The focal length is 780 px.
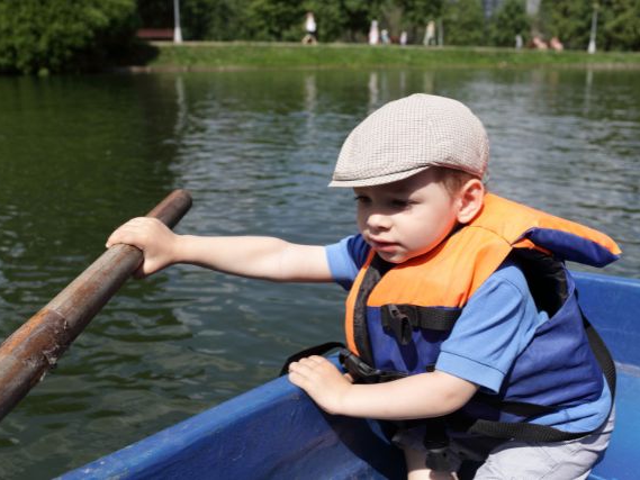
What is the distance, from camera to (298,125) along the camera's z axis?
47.9 feet

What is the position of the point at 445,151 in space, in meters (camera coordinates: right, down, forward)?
(0.29, -0.20, 1.79)

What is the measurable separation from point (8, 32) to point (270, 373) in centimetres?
2915

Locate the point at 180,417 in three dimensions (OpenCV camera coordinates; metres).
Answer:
(-0.70, 0.90, 3.91)

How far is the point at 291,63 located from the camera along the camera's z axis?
37560 millimetres

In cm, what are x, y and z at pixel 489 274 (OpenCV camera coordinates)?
(40, 8, 184)

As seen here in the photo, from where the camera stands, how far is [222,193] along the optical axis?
8.47m

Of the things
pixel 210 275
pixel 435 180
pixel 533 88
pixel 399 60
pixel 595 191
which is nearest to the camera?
pixel 435 180

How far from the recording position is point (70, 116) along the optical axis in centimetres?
1534

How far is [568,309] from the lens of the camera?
6.26 ft

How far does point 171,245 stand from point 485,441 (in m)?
1.01

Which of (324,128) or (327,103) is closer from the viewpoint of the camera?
(324,128)

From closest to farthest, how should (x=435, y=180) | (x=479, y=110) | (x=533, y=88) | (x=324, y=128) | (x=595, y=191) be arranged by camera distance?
1. (x=435, y=180)
2. (x=595, y=191)
3. (x=324, y=128)
4. (x=479, y=110)
5. (x=533, y=88)

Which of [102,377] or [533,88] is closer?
[102,377]

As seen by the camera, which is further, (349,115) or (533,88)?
(533,88)

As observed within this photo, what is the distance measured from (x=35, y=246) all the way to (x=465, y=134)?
5342 millimetres

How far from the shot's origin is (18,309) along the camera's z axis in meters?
5.09

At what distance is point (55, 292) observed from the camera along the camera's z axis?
539 centimetres

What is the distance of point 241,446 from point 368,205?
737 mm

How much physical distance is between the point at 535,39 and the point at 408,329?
69411 millimetres

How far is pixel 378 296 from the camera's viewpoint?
200cm

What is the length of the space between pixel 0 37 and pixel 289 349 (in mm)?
28463

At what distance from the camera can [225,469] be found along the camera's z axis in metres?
2.05
